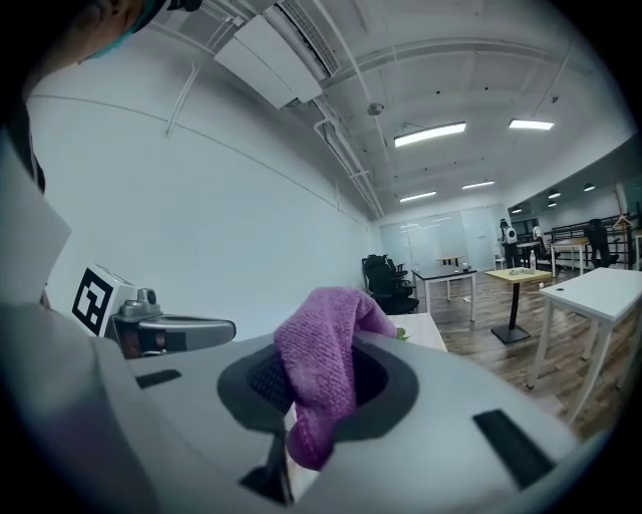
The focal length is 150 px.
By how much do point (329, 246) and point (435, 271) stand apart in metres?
1.838

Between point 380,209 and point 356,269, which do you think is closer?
point 356,269

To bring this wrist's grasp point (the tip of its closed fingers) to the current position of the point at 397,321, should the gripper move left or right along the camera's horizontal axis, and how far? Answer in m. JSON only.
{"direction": "right", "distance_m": 0.470}

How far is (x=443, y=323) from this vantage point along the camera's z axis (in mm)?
1770

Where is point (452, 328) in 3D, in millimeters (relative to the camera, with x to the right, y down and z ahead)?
(1858, 1029, 1570)

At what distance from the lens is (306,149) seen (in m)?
2.026

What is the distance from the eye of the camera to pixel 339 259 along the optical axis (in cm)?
246.1

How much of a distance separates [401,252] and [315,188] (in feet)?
14.574

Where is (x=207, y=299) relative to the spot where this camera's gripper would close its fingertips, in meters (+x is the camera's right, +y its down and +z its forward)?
(-0.626, 0.201, 0.617)

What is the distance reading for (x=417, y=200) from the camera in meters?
4.598

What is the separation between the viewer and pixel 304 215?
5.734 ft

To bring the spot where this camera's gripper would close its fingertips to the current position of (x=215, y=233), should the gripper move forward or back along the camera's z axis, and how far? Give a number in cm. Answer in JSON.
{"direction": "forward", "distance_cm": 72.3}

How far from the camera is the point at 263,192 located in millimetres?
1228

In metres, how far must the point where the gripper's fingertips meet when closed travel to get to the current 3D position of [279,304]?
1.204

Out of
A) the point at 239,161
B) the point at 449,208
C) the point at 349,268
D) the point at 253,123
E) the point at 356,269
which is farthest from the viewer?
the point at 449,208

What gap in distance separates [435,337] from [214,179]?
153.8 cm

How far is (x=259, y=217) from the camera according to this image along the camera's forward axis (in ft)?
3.807

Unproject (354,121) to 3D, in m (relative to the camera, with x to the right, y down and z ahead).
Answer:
(0.662, -2.481, 2.253)

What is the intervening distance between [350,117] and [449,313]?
3.839 metres

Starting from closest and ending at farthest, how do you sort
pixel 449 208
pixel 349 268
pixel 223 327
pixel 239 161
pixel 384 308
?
pixel 223 327 < pixel 239 161 < pixel 384 308 < pixel 349 268 < pixel 449 208

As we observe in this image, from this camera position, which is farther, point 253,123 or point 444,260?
point 444,260

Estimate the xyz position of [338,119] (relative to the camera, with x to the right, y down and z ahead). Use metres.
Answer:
(0.272, -1.892, 1.701)

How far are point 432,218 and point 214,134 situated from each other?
587.3 cm

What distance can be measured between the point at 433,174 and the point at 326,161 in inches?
147.36

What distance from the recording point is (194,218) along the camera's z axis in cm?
71.8

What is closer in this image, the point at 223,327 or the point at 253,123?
the point at 223,327

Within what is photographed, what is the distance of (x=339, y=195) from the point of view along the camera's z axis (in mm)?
2945
